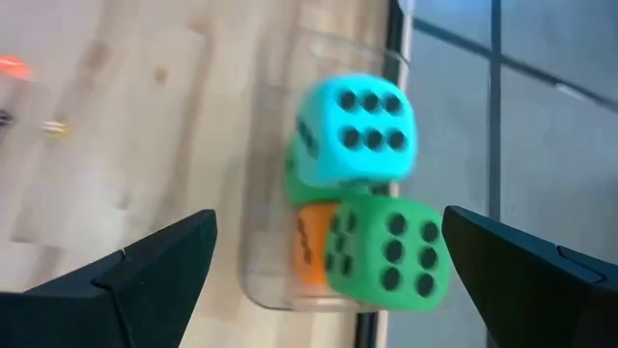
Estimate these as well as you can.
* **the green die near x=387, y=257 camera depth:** 22.2 cm.
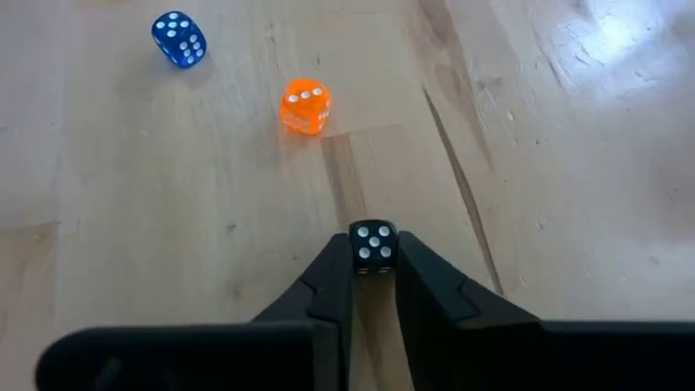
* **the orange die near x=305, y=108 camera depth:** 11.8 cm.
